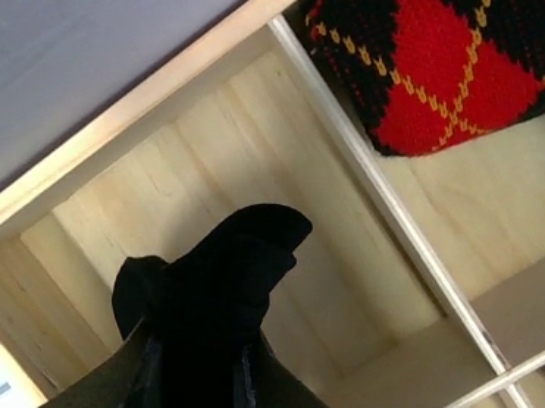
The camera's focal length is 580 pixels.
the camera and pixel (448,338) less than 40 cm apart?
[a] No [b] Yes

b

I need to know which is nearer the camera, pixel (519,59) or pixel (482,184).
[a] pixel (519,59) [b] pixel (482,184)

a

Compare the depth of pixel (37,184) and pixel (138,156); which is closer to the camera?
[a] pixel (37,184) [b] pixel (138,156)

a

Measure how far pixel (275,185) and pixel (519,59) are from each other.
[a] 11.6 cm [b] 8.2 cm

b

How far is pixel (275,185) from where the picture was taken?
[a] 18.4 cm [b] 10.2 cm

a

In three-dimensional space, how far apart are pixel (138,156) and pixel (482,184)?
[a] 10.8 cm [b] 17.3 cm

a

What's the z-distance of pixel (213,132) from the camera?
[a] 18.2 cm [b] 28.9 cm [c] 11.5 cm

a

